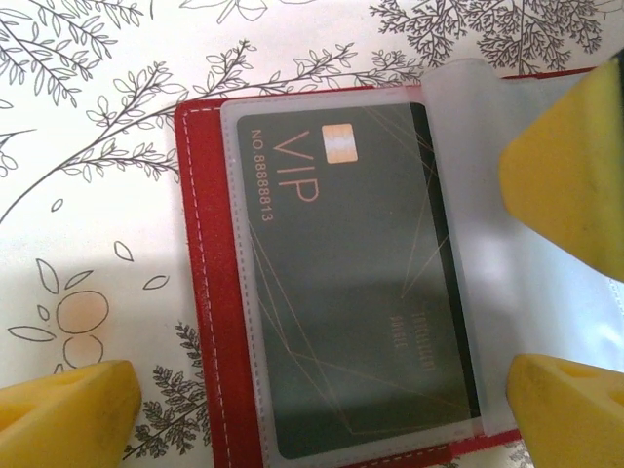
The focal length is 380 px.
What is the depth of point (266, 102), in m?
0.107
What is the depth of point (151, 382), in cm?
9.6
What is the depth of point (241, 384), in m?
0.091
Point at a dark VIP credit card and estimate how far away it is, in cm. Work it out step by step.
Location: (365, 333)
Opposite edges: (333, 110), (379, 439)
Apparent size = √((379 - 333)² + (439 - 110)²) = 332 px
True size ≈ 8.6 cm
Depth = focal length · true size / apparent size = 380 · 8.6 / 332 = 9.8 cm
